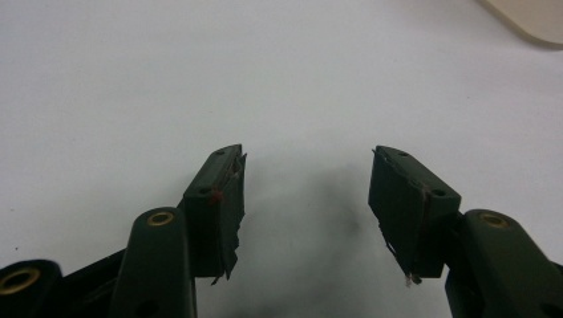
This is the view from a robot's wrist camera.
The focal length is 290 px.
### How far back from the surface at <396, 171> is the surface at <108, 104> along the optical axis in cm?
6.5

### Order the surface at <274, 257> and the surface at <458, 111> by distance to the camera: which is closest?
surface at <274, 257>

### For this image, determine the depth of the surface at <351, 84>. I need it in cm.
15.6

### Can you measure the surface at <108, 104> to the surface at <202, 211> in cm?
11.1

### which one is more distant the surface at <242, 28> or the surface at <202, 211>
surface at <242, 28>

### How far does the surface at <351, 84> sit from the surface at <242, 28> in cm?
7.9

### What distance is there between the surface at <396, 171> and the surface at <274, 257> in cm?
5.6

